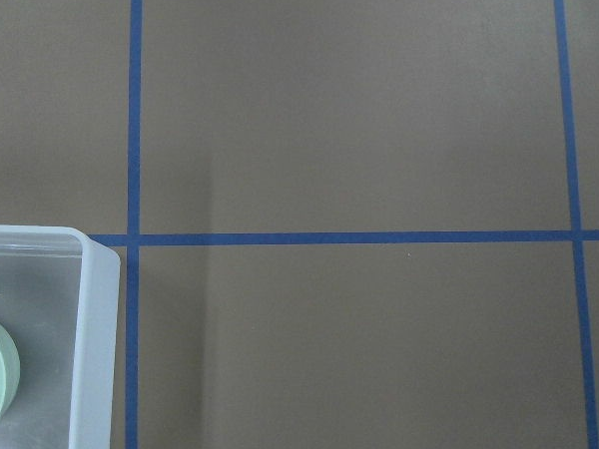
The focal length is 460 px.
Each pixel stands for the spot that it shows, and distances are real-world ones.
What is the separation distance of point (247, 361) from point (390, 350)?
125mm

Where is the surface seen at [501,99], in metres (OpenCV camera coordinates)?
(0.189, -0.117, 0.438)

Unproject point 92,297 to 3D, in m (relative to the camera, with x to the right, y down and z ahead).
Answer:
(-0.140, 0.050, 0.312)

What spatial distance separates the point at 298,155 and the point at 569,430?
13.54 inches

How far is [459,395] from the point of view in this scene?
0.406 metres

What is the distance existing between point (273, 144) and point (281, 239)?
86 millimetres

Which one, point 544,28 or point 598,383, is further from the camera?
point 544,28

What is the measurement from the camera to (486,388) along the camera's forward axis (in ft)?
1.342

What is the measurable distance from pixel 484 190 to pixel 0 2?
18.20 inches

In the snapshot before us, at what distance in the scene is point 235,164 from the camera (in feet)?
1.339

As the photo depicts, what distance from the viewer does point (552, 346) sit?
16.47 inches

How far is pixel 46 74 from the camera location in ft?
1.315

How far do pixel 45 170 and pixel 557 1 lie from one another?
0.500 m

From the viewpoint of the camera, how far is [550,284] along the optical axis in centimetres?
42.4

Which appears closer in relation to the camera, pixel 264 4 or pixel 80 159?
pixel 80 159

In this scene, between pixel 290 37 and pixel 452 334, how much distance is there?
0.304 m

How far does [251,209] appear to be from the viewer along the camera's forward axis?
40.6 centimetres

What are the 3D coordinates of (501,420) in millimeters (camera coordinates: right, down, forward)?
(177, 172, 407)

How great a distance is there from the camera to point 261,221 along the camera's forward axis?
405mm

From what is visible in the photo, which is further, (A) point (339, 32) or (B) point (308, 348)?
(A) point (339, 32)

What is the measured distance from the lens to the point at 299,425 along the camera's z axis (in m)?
0.391
